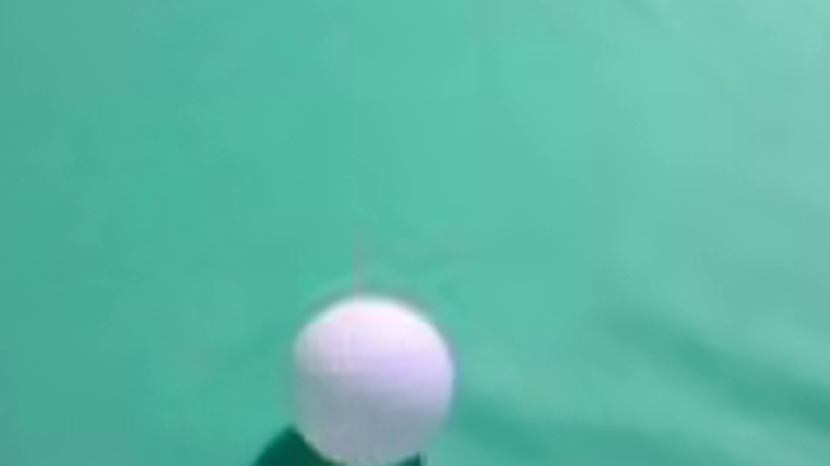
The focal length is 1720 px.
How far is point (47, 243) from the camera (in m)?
0.478
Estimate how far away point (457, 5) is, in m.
0.544
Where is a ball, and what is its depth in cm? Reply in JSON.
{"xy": [372, 369], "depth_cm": 39.4}
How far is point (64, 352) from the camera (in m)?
0.450
